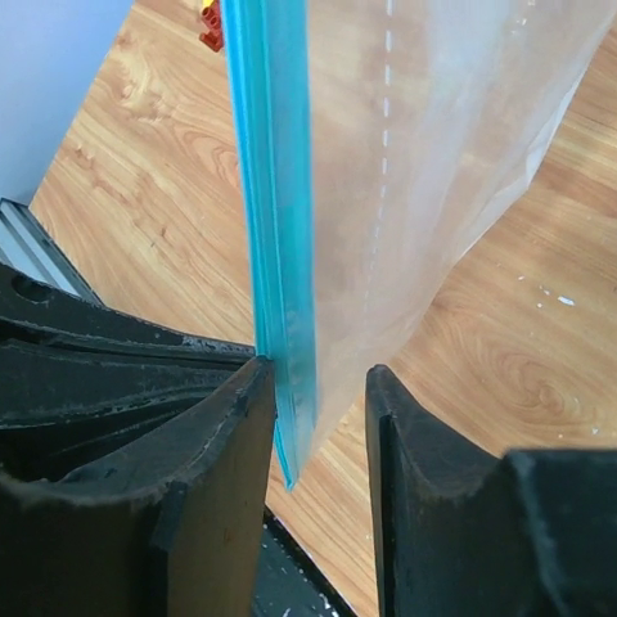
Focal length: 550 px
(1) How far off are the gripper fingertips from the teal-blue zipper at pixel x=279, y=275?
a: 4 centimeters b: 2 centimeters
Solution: a
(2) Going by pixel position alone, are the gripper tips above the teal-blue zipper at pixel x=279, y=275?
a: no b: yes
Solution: a
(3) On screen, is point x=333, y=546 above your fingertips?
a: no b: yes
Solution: a
